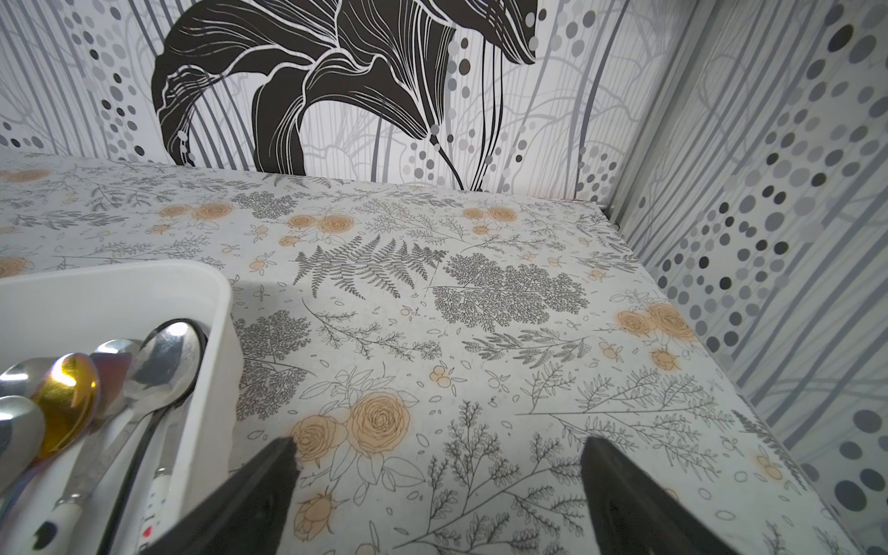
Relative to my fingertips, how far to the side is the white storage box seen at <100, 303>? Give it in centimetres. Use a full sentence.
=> The left/right displacement of the white storage box seen at <100, 303> relative to the tool tip is 21.3 cm left.
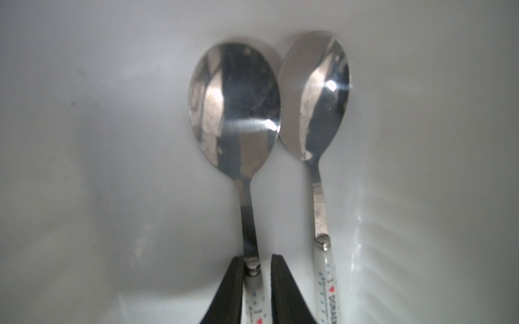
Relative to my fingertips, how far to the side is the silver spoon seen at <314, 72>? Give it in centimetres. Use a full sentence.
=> The left/right displacement of the silver spoon seen at <314, 72> relative to the tool tip is 2.3 cm right.
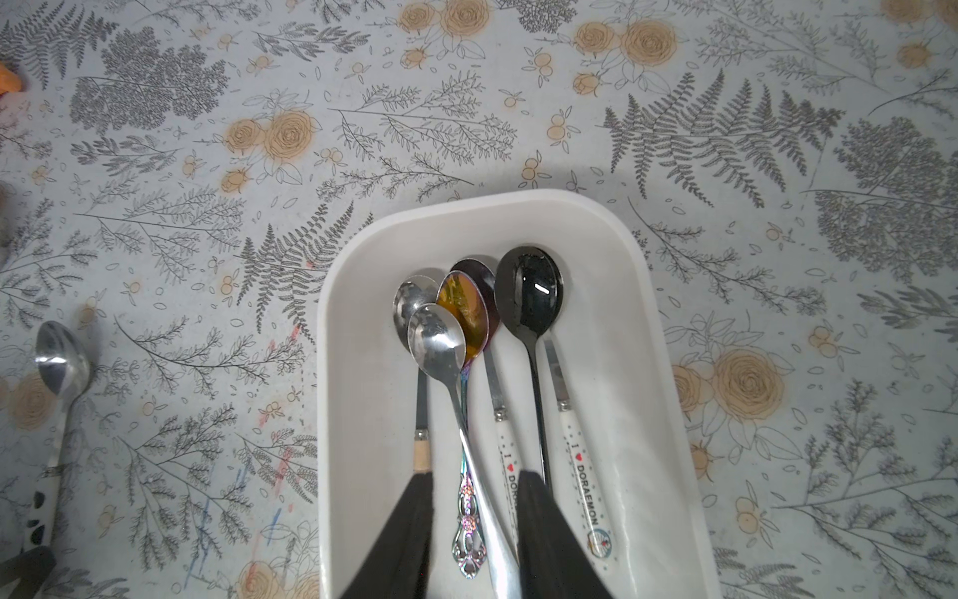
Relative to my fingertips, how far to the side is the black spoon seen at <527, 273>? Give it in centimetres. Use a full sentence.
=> The left/right displacement of the black spoon seen at <527, 273> relative to the tool tip is 3.0 cm right.
